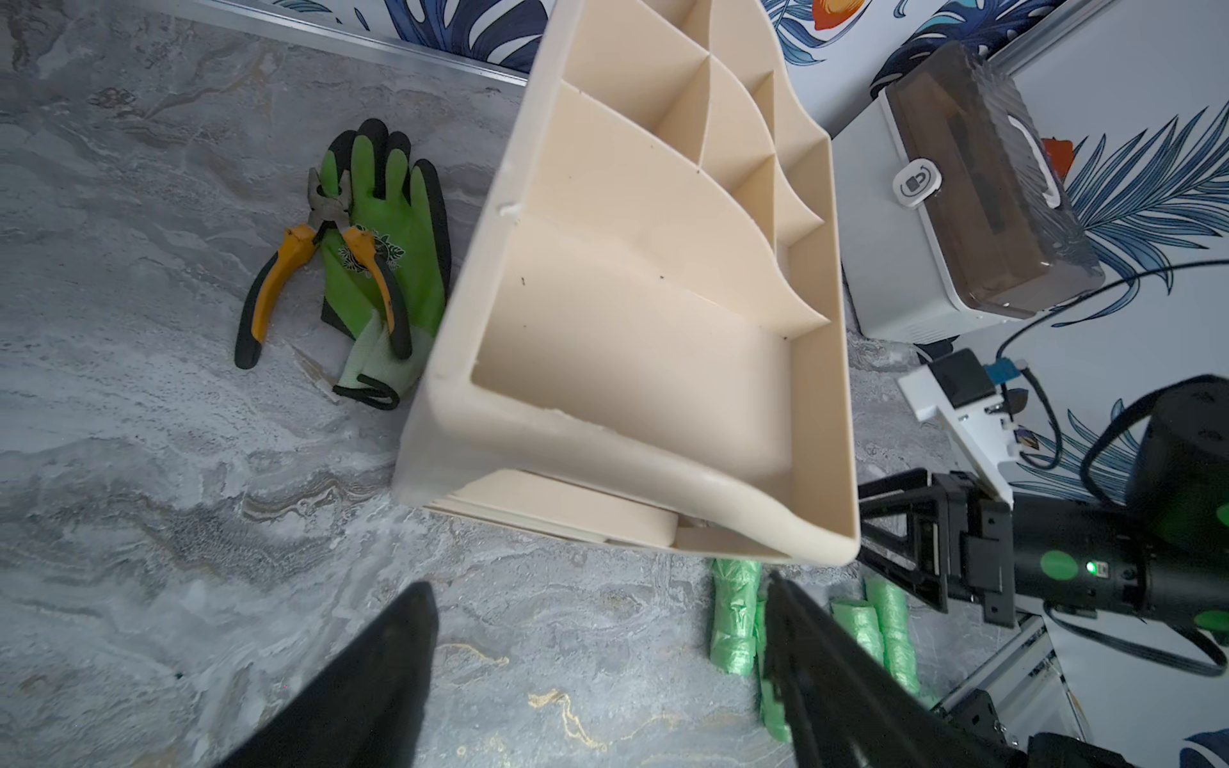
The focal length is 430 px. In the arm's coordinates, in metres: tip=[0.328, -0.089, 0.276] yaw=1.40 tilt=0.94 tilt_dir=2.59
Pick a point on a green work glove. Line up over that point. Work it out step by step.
Green work glove: pixel (420, 253)
Going straight down, the gripper lands at: (443, 565)
Offset right in the picture ≈ -0.049 m
Offset up in the picture ≈ 0.228 m
Picture right, in the arm's axes = (cos(yaw), sin(yaw)) = (cos(1.40), sin(1.40)) = (0.170, 0.985)
Picture up, in the arm's axes = (-sin(yaw), cos(yaw)) = (-0.985, 0.170)
Move = offset right × picture right + offset up × picture up = -0.049 × (0.170, 0.985) + 0.228 × (-0.985, 0.170) = (-0.233, -0.010) m
Target = tip + move = (0.328, -0.089) + (-0.233, -0.010) = (0.095, -0.099) m
Distance to move = √((-0.233)² + (-0.010)²) = 0.233 m
Already lined up (within 0.02 m)? 0.233 ≥ 0.02, so no
